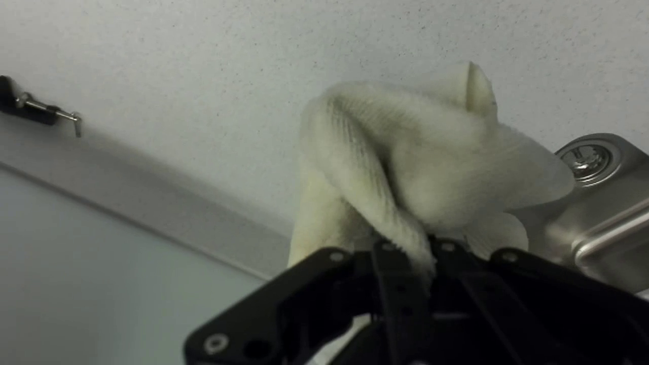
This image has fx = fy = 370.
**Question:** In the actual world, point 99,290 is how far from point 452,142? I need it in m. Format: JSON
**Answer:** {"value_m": 0.577}

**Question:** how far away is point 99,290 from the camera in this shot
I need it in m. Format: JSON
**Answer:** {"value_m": 0.541}

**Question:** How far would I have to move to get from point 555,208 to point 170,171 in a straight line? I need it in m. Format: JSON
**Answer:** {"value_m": 0.645}

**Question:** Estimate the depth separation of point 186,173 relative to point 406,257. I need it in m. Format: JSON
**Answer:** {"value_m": 0.532}

